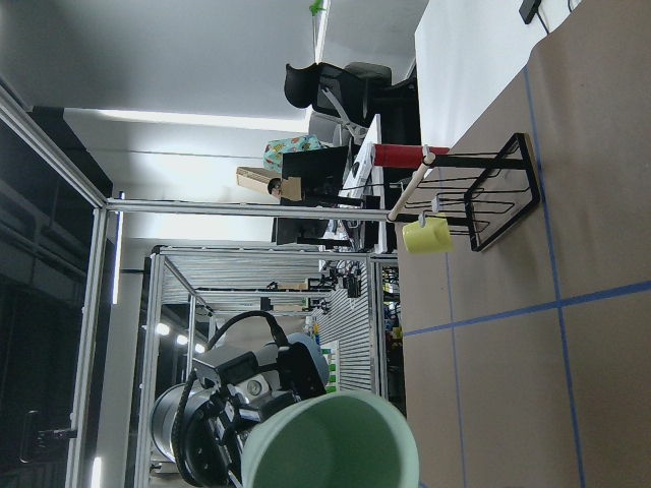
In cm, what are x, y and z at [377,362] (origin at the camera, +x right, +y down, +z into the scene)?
(22.6, 52.2, 203.8)

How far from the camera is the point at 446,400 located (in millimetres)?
1101

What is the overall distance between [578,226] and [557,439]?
31.2 centimetres

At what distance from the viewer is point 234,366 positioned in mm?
294

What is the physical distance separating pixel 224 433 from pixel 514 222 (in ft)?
2.147

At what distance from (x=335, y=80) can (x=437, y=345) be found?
2.352 meters

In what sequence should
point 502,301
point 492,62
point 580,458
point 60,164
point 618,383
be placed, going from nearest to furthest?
point 618,383 < point 580,458 < point 502,301 < point 60,164 < point 492,62

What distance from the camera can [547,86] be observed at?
0.721 meters

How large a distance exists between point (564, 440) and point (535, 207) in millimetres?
347

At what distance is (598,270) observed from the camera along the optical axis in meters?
0.604

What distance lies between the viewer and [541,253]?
72.9cm

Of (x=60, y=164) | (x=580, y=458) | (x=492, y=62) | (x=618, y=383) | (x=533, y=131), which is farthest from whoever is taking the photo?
(x=492, y=62)

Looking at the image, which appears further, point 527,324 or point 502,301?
point 502,301

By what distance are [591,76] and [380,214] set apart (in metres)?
0.929

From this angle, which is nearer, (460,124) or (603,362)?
(603,362)

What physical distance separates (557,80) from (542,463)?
0.580 meters

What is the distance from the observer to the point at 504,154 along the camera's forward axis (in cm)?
84.1

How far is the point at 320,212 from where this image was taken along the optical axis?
4.920 ft

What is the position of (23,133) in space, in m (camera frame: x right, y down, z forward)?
(-0.568, -0.205, 0.880)

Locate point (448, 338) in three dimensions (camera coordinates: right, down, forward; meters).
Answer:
(0.287, 0.224, 1.099)

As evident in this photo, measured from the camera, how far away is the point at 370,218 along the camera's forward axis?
5.020ft

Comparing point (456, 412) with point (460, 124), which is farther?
point (460, 124)

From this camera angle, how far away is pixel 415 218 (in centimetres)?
95.0
